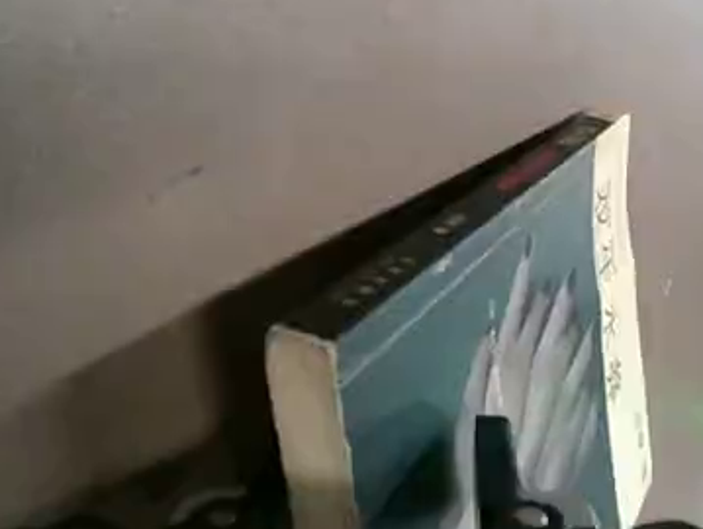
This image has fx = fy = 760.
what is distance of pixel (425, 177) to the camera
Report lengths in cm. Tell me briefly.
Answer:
The estimated depth of pixel (425, 177) from the camera is 19.7 cm.
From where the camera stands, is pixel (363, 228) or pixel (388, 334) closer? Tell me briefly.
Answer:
Out of pixel (363, 228) and pixel (388, 334), closest to the camera is pixel (388, 334).
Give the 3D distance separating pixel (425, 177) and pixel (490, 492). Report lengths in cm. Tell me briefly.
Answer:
The distance of pixel (425, 177) from pixel (490, 492) is about 9.8 cm.
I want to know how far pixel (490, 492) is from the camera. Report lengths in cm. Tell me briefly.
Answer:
Along the camera's viewing axis, pixel (490, 492) is 11.8 cm out.
